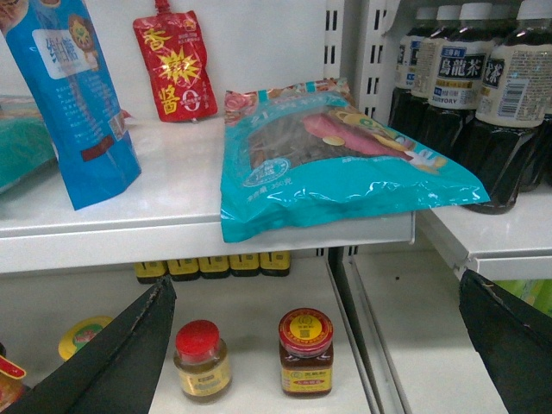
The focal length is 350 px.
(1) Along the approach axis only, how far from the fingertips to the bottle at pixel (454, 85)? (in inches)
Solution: 13.6 inches
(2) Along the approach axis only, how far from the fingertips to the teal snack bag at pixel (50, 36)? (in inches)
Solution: 8.6 inches
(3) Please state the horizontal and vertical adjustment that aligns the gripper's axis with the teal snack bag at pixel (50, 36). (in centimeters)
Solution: Left 18.1 centimeters / up 5.5 centimeters
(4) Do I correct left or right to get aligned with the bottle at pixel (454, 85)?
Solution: Right
